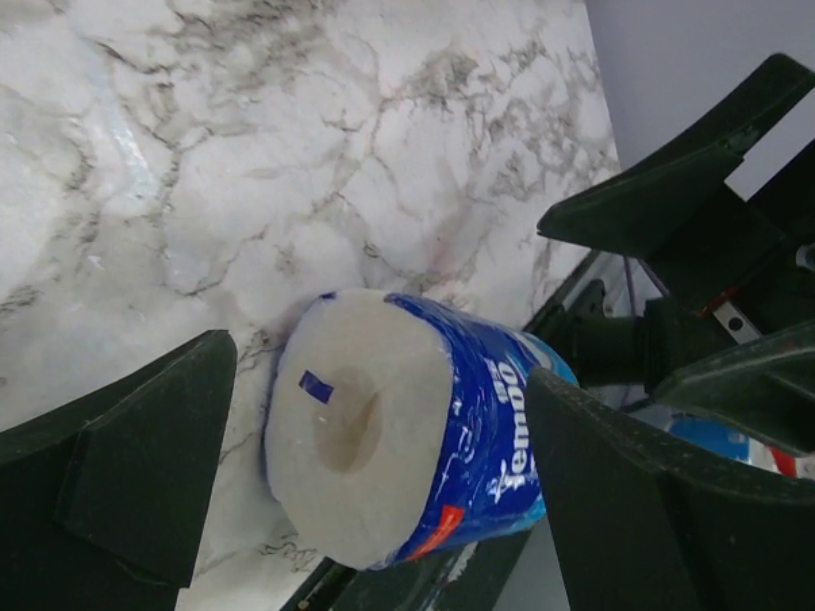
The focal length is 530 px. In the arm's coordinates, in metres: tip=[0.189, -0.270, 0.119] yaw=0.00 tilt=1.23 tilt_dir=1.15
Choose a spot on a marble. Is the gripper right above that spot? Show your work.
Marble: at (193, 158)
Where the gripper would land: (189, 388)
Offset right in the picture ≈ -0.007 m
Offset up in the picture ≈ 0.096 m
Picture right, in the arm's axes = (cos(yaw), sin(yaw)) = (cos(0.00), sin(0.00)) = (1.000, 0.000)
Picture up, in the arm's axes = (-sin(yaw), cos(yaw)) = (0.000, 1.000)
Move = offset right * picture right + offset up * picture up = -0.007 * (1.000, 0.000) + 0.096 * (0.000, 1.000) = (-0.007, 0.096) m
Goal = tip + move = (0.189, -0.270) + (-0.007, 0.096) = (0.182, -0.174) m
Distance to move = sqrt((-0.007)^2 + 0.096^2) = 0.096 m
Lined up (within 0.02 m)? 0.096 >= 0.02, so no
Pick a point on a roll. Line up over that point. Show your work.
Roll: at (398, 449)
Where the gripper would land: (189, 388)
Offset right in the picture ≈ 0.034 m
Offset up in the picture ≈ -0.022 m
Picture right, in the arm's axes = (cos(yaw), sin(yaw)) = (cos(0.00), sin(0.00)) = (1.000, 0.000)
Picture up, in the arm's axes = (-sin(yaw), cos(yaw)) = (0.000, 1.000)
Move = offset right * picture right + offset up * picture up = 0.034 * (1.000, 0.000) + (-0.022) * (0.000, 1.000) = (0.034, -0.022) m
Goal = tip + move = (0.189, -0.270) + (0.034, -0.022) = (0.223, -0.292) m
Distance to move = sqrt(0.034^2 + (-0.022)^2) = 0.040 m
Lined up to begin with (within 0.02 m)? 0.040 >= 0.02, so no
